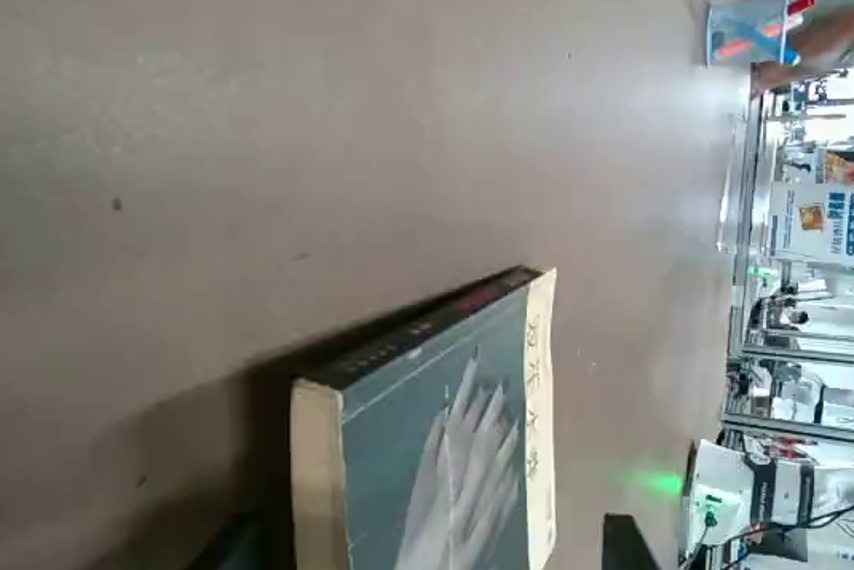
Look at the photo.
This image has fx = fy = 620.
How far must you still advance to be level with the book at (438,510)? approximately 1.7 inches
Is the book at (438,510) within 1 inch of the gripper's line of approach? yes
